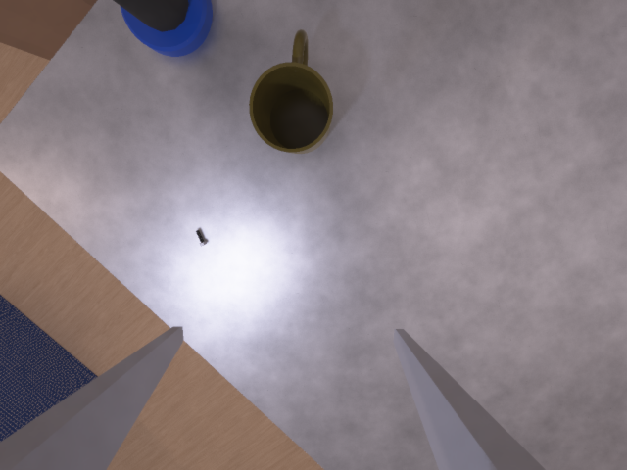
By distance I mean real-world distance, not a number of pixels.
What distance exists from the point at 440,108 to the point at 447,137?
0.03 m

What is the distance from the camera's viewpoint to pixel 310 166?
36.1cm

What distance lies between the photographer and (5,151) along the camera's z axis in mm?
368

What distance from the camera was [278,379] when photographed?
434 millimetres

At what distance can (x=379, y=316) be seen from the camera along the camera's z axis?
0.41 m

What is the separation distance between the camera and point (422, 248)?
380mm

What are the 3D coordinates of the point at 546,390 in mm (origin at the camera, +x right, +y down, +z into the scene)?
(325, 217, 424)

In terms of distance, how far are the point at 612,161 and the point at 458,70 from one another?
0.686 ft

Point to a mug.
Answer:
[292, 103]

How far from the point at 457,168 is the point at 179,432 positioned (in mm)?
1689

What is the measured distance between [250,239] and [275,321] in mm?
119

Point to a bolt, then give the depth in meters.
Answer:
[200,238], 0.381 meters

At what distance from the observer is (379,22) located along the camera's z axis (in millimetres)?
322

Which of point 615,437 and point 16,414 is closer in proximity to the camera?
point 615,437

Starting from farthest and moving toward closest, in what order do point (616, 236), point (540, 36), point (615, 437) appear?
point (615, 437) > point (616, 236) > point (540, 36)

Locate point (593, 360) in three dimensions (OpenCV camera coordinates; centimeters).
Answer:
(37.8, 17.0, 41.1)

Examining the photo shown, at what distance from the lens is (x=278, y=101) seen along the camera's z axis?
1.117ft

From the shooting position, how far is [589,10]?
1.028 ft

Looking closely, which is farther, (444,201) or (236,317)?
(236,317)
